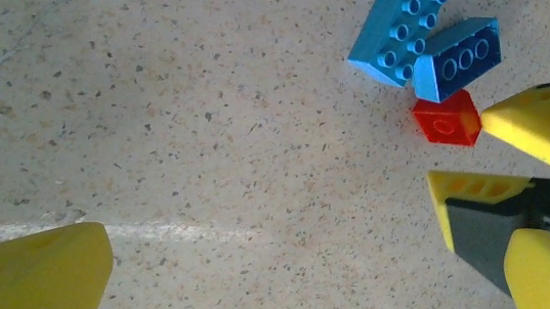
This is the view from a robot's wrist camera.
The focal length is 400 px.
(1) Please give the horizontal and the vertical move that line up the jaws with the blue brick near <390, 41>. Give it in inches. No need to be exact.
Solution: Right by 2 inches and up by 0 inches.
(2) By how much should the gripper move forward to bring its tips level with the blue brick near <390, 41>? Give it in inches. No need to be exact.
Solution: Approx. 6 inches.
